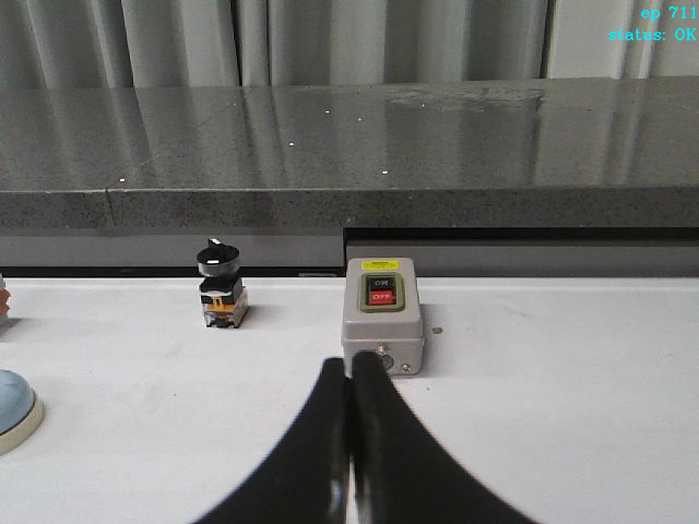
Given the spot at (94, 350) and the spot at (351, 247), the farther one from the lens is the spot at (351, 247).
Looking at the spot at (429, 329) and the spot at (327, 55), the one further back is the spot at (327, 55).
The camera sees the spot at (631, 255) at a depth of 510 millimeters.
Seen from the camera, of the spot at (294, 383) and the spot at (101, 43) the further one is the spot at (101, 43).
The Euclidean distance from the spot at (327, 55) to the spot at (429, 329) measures 781 millimeters.
